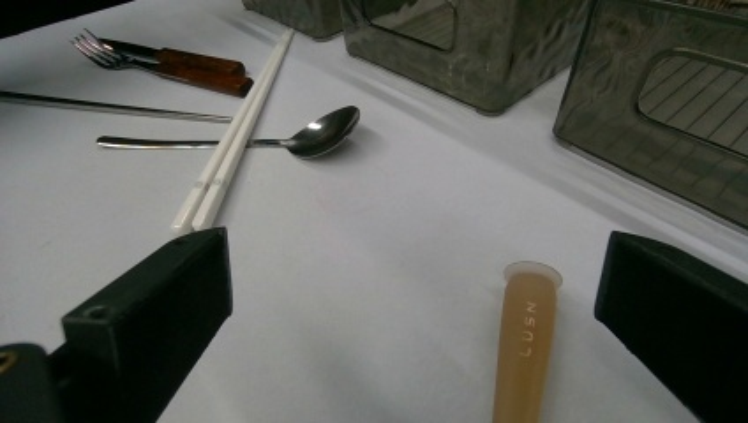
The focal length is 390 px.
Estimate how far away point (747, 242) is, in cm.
15.6
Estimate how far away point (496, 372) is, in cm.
13.3
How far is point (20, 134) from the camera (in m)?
0.282
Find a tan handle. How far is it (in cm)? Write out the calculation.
Position in the image: (526, 348)
Edges: (500, 340), (551, 344)
Size in pixels = √((551 - 500)² + (344 - 340)²) = 51 px
Actual size ≈ 1.6 cm
Distance = focal length × actual size / size in pixels = 390 × 1.6 / 51 = 12.2 cm
